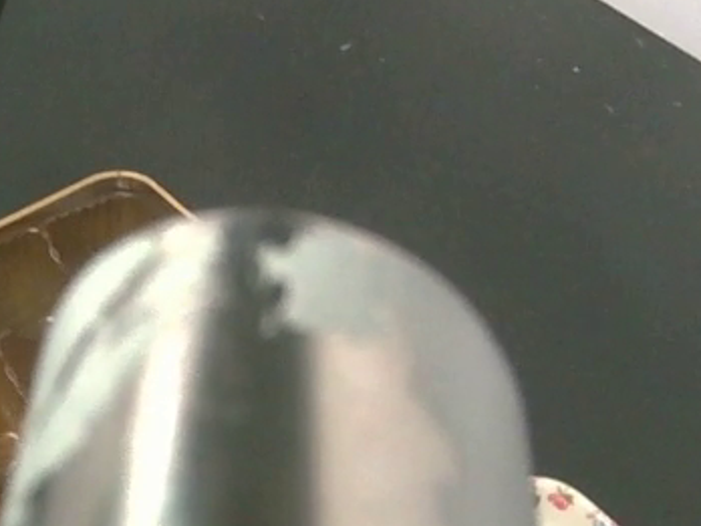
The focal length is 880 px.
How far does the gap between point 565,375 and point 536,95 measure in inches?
8.04

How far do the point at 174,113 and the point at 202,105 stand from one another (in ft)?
0.057

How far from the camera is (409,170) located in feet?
1.506

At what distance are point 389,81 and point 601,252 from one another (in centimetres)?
16.4

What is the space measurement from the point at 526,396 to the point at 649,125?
0.219m

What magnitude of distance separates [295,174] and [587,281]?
0.505 ft

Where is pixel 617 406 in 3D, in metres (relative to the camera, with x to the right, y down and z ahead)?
(0.112, 0.060, 0.370)

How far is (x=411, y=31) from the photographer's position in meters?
0.553

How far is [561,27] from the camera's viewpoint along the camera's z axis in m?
0.574

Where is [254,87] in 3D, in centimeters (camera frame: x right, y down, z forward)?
(-5.5, -10.0, 49.6)

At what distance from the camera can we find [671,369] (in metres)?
0.386

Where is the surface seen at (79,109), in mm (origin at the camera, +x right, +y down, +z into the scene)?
(-147, -83, 466)

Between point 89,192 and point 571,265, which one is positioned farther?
point 571,265

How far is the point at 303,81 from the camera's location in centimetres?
50.5

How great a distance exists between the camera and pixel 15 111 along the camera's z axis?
45.9 cm

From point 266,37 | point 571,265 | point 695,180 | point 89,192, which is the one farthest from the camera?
point 266,37

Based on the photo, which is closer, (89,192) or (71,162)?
(89,192)

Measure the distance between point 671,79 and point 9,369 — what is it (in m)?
0.426

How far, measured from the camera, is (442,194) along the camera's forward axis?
450 mm

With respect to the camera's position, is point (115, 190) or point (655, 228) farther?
point (655, 228)

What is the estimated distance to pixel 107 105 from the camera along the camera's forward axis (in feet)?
1.544

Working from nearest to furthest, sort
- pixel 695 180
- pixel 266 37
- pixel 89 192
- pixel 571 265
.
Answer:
pixel 89 192 < pixel 571 265 < pixel 695 180 < pixel 266 37

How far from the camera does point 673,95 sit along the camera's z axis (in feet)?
1.743
